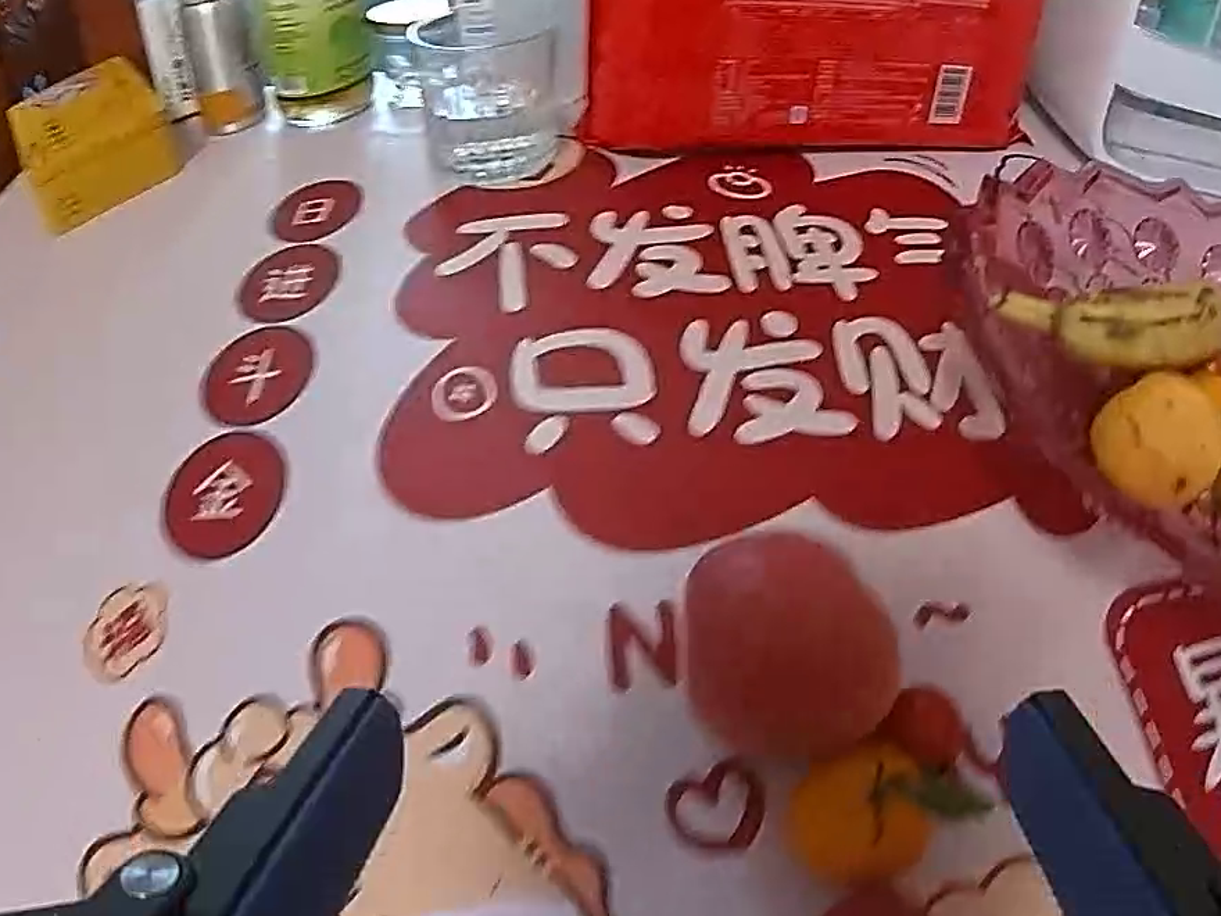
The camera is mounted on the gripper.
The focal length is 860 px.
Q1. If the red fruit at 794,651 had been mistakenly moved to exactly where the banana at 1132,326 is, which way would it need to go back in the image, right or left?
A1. Left.

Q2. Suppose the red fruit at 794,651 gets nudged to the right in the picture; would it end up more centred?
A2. No.

